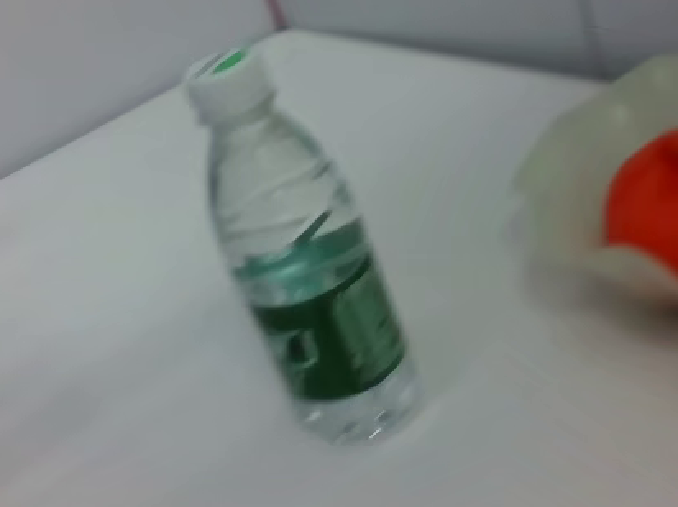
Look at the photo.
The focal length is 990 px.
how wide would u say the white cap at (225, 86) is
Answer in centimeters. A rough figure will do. 3 centimeters
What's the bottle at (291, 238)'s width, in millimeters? 56 millimeters
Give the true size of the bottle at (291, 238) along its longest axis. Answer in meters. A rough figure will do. 0.18 meters
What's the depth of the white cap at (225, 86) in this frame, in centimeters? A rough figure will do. 37 centimeters
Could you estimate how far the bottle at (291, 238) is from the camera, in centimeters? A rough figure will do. 39 centimeters
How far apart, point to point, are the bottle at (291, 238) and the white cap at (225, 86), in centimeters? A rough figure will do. 6 centimeters
